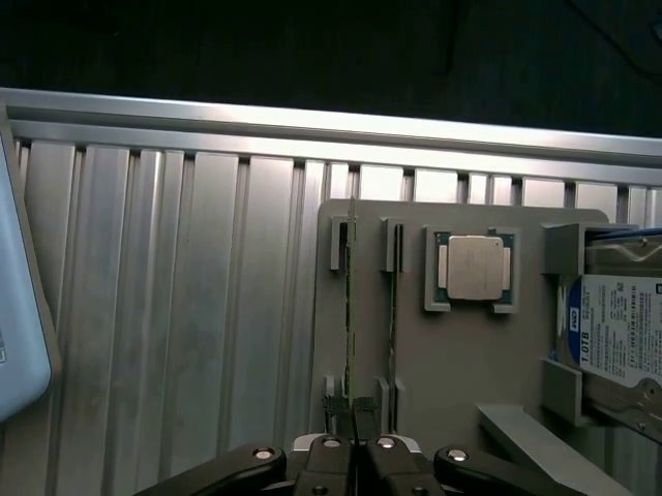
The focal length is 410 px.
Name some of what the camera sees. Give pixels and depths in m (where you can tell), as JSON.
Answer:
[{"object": "blue-white label", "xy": [622, 330], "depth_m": 0.218}, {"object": "ram", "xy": [350, 310]}, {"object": "grey holder", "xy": [414, 362], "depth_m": 0.281}, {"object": "processor chip", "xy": [474, 267], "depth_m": 0.272}]

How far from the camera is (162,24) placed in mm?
1149

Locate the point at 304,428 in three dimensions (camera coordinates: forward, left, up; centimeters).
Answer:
(28.8, 1.8, -12.5)

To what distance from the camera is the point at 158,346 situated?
0.948 feet

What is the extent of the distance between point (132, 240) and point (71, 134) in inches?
3.49

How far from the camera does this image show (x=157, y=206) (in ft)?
0.960

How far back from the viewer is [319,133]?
0.299m

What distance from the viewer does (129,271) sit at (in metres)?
0.290

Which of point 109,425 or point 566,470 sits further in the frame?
point 109,425

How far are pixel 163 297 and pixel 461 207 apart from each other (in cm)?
22.2

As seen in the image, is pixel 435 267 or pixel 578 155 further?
pixel 578 155

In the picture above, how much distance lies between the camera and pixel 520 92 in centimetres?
117.4

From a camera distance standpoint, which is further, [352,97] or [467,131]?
[352,97]

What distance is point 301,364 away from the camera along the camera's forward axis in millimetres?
289

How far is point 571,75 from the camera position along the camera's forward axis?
3.886 ft

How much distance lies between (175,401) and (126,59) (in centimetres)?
117.0

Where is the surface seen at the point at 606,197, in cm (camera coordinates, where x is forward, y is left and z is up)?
(29.7, -20.4, 4.0)

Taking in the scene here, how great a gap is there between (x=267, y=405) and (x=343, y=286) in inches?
3.96
